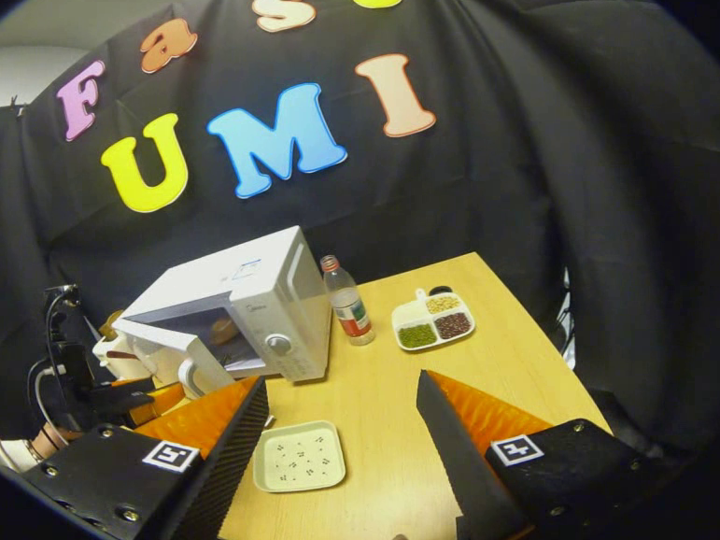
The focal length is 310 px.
* **the spot at pixel (x=373, y=392) vs the spot at pixel (x=148, y=205) nearer:** the spot at pixel (x=373, y=392)
* **the spot at pixel (x=251, y=250) vs the spot at pixel (x=534, y=253) nearer:** the spot at pixel (x=251, y=250)
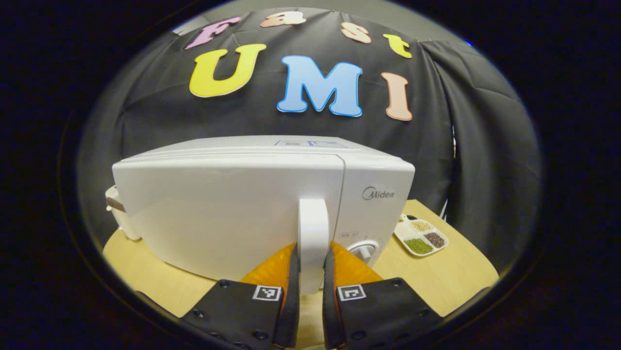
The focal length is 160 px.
* **the spot at pixel (x=224, y=198) vs the spot at pixel (x=431, y=226) nearer:** the spot at pixel (x=224, y=198)
* **the spot at pixel (x=230, y=260) vs the spot at pixel (x=348, y=72) nearer:** the spot at pixel (x=230, y=260)
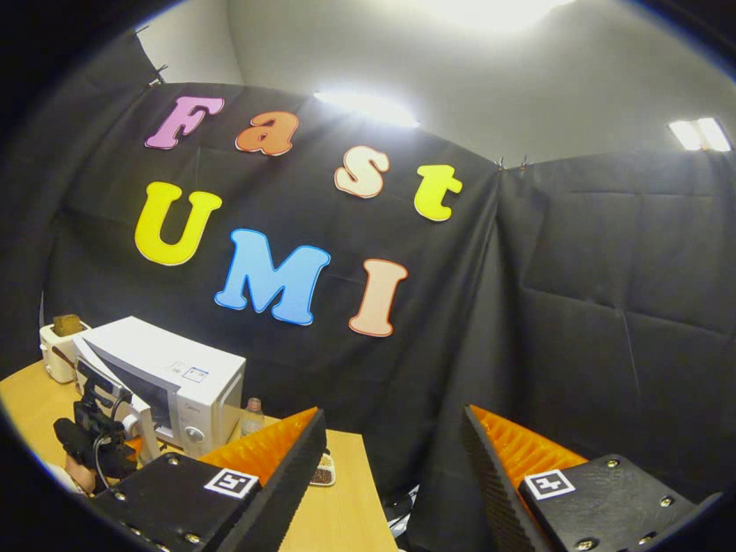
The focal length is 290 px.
* **the spot at pixel (x=262, y=281) vs the spot at pixel (x=623, y=253) nearer:** the spot at pixel (x=623, y=253)
* **the spot at pixel (x=351, y=179) vs the spot at pixel (x=355, y=90) nearer:** the spot at pixel (x=351, y=179)
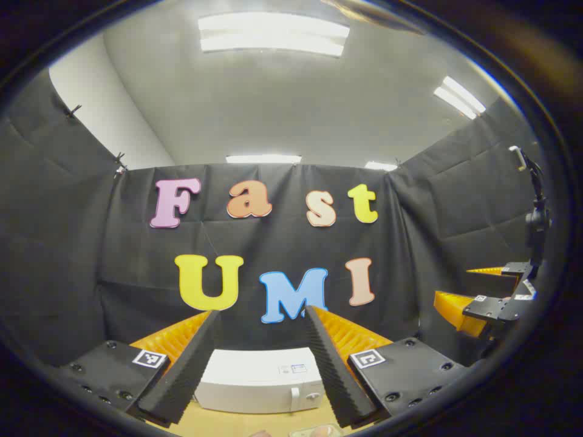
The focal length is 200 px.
* **the spot at pixel (x=361, y=318) vs the spot at pixel (x=151, y=95) nearer:** the spot at pixel (x=361, y=318)
* **the spot at pixel (x=195, y=114) vs the spot at pixel (x=372, y=293) nearer:** the spot at pixel (x=372, y=293)
